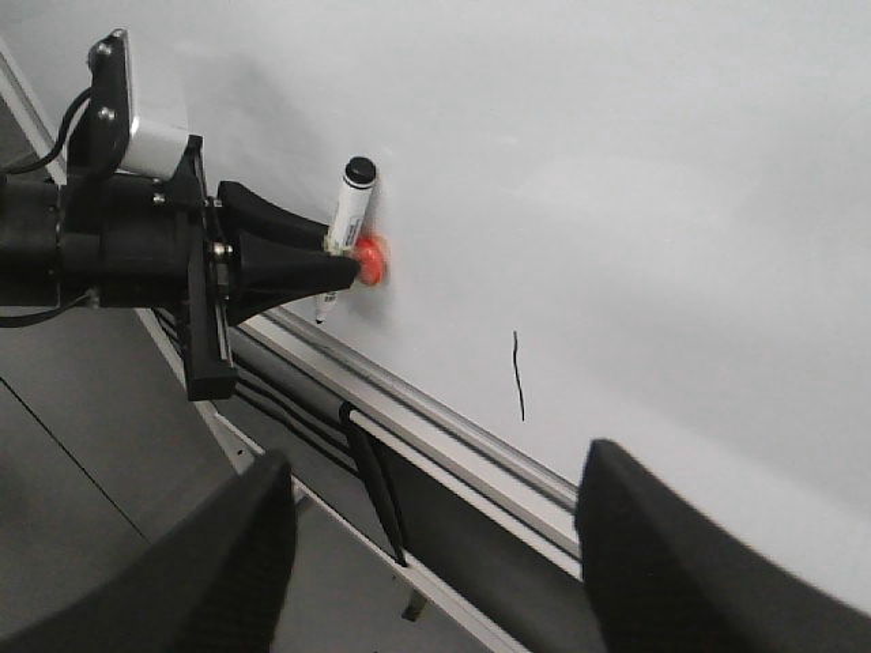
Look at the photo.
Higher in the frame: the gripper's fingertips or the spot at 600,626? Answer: The gripper's fingertips.
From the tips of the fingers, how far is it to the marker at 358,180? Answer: 23.1 cm.
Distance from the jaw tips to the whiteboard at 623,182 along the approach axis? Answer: 13.1 cm.
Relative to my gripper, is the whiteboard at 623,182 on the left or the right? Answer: Right.
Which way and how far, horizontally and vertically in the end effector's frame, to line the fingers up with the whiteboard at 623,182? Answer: Right 6.4 cm; up 3.2 cm.
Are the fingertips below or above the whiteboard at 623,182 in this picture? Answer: Below.
